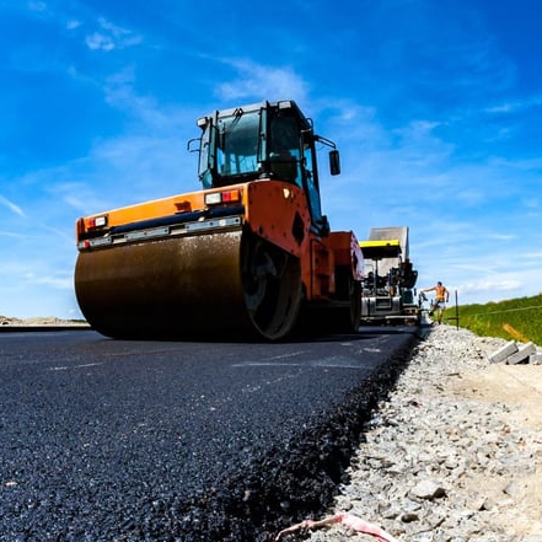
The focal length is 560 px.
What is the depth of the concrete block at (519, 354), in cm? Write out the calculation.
Opposite edges: (508, 365), (534, 344)
Actual span ≈ 32.6 cm
Apparent span = sqrt((534 - 508)^2 + (365 - 344)^2) = 33 px
Distance = focal length * actual span / apparent span = 560 * 32.6 / 33 = 553.2 cm
